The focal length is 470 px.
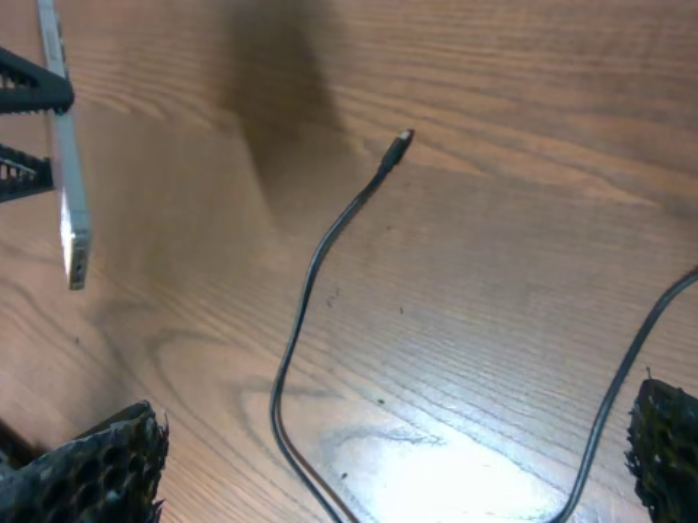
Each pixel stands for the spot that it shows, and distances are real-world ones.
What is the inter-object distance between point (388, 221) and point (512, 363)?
5.19 inches

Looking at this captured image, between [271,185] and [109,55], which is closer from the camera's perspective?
[271,185]

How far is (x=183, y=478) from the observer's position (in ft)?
1.369

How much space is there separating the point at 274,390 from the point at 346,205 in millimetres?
156

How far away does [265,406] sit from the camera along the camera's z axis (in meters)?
0.382

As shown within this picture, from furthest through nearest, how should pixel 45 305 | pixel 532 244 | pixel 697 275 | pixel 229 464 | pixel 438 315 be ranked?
pixel 45 305 → pixel 229 464 → pixel 438 315 → pixel 532 244 → pixel 697 275

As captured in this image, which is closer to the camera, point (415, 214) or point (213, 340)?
point (415, 214)

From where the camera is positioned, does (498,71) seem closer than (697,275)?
No

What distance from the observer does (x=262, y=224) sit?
408 millimetres

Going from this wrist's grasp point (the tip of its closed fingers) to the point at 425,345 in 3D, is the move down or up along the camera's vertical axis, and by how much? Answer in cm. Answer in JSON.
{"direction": "down", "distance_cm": 2.3}

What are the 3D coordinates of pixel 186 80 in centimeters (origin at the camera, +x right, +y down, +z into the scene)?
(-16.1, -18.2, 48.3)

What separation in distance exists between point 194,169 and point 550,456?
1.262ft

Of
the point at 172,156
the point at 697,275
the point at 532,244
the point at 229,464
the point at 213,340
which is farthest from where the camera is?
the point at 172,156

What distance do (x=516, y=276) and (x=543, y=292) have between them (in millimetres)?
19

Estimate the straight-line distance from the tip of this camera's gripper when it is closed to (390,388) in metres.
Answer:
0.242

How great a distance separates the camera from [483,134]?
1.044 ft

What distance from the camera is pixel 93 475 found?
0.076 metres

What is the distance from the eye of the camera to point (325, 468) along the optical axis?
0.348m

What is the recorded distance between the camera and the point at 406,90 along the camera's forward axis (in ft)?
1.158

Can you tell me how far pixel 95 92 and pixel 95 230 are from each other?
0.548ft

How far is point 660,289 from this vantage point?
0.831 feet

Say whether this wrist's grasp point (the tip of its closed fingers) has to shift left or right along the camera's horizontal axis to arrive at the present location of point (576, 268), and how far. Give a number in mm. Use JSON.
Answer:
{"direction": "right", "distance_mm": 132}

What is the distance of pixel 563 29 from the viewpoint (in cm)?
29.9

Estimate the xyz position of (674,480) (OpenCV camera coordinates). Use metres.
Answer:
(0.058, 0.039, 0.079)

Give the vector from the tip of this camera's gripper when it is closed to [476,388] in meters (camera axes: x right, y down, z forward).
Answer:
(0.076, 0.048, 0.204)

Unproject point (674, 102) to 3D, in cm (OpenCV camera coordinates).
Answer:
(19.1, -9.4, 26.1)

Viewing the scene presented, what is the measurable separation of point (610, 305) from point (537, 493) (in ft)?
0.393
